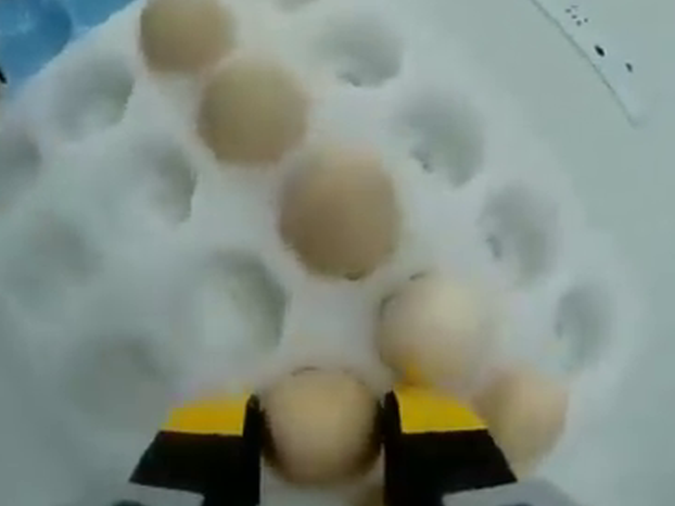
(1) Does the tan egg at column 340, row 204 surpass 1.7 cm in width? Answer yes or no.
Solution: yes
(2) Give the 3D distance separating the long white power strip at column 616, row 69 and the tan egg at column 340, row 204.
Solution: About 25.8 cm, straight-line.
(3) The long white power strip at column 616, row 69 or the tan egg at column 340, row 204, which one's closer?
Solution: The tan egg is in front.
